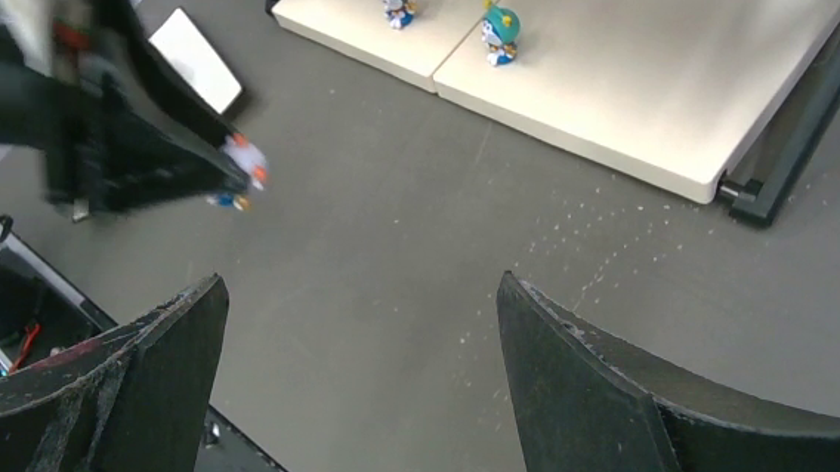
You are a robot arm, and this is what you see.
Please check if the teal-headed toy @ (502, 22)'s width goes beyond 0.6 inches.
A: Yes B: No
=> A
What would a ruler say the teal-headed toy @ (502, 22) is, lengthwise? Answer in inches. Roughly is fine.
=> 2 inches.
